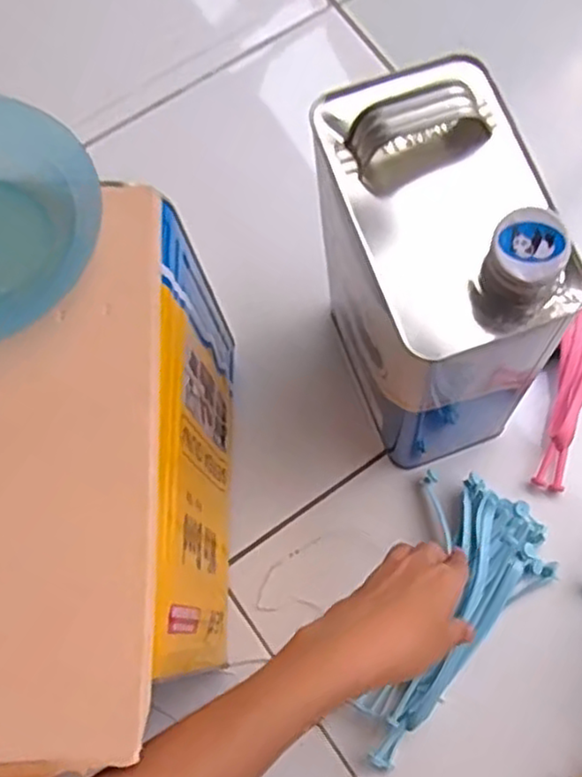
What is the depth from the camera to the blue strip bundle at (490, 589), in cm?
53.6
